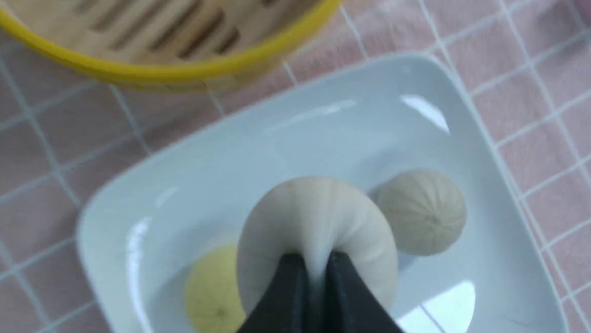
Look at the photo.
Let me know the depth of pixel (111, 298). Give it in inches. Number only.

9.7

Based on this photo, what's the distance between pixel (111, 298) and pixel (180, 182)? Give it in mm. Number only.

71

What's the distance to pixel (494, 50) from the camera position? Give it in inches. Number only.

11.9

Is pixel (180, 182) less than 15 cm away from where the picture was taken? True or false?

False.

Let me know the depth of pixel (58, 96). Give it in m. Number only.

0.259

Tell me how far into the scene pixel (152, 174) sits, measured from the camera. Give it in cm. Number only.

25.1

